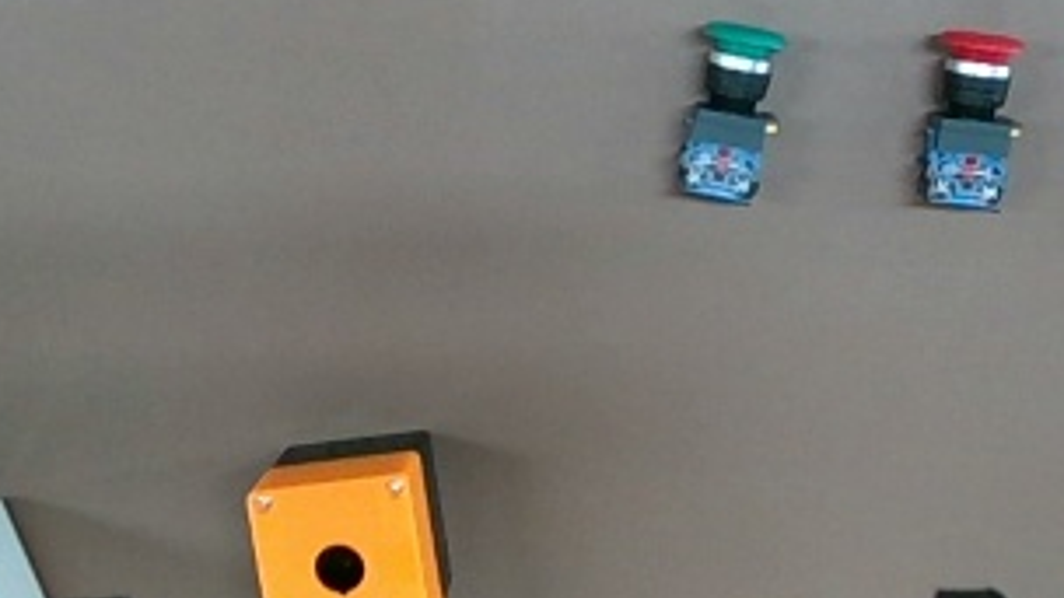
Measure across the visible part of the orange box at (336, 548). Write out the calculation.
Real size: about 8.0 cm
Edges: (256, 560), (440, 534)
Size in the image = sqrt((440 - 256)^2 + (560 - 534)^2) = 186 px
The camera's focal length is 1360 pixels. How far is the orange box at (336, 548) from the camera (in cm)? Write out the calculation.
Depth = focal length * real size / size in the image = 1360 * 8.0 / 186 = 58.5 cm
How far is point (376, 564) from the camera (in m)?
0.591
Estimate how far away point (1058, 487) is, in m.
0.644
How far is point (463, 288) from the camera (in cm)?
64.2
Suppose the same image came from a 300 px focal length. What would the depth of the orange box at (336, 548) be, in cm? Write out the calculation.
Depth = focal length * real size / size in the image = 300 * 8.0 / 186 = 12.9 cm
